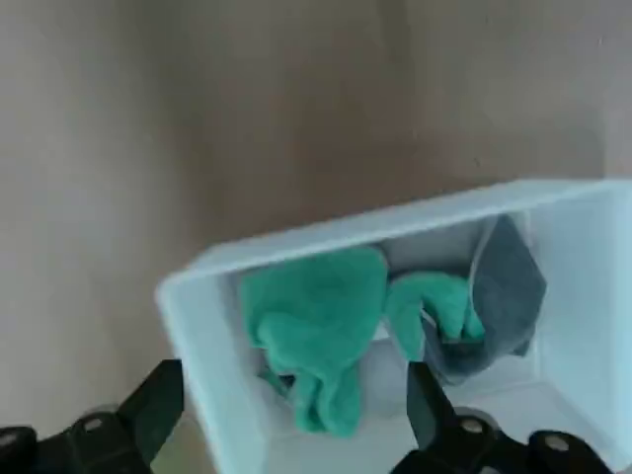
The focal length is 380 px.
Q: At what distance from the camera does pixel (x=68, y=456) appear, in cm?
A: 8.7 cm
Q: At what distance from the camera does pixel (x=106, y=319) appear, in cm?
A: 35.0 cm
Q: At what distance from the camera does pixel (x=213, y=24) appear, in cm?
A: 28.3 cm
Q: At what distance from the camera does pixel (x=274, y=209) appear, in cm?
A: 32.9 cm
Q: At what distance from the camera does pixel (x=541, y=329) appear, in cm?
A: 38.1 cm
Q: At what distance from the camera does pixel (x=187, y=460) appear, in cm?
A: 40.5 cm
